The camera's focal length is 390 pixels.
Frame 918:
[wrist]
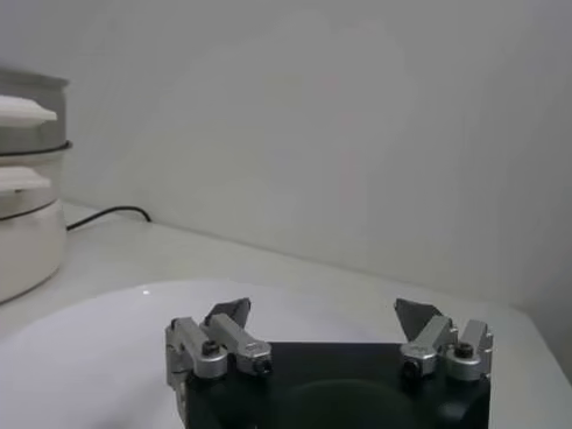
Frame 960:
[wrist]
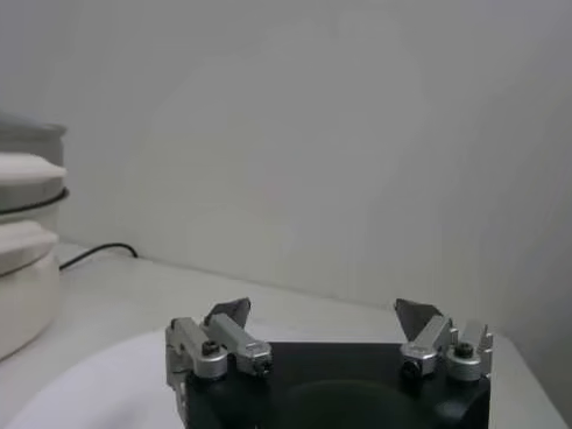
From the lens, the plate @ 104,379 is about 332 mm away.
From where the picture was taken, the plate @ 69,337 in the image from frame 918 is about 313 mm away.
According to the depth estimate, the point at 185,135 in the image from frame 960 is 638 mm from the camera.
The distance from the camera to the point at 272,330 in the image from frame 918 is 379 mm.
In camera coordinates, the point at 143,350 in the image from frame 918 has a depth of 325 mm.
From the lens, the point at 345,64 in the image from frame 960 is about 543 mm away.
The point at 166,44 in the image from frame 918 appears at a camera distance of 634 mm.
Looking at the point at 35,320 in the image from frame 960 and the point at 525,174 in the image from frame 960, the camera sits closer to the point at 35,320 in the image from frame 960.
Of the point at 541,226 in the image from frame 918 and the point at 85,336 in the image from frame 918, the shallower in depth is the point at 85,336 in the image from frame 918.
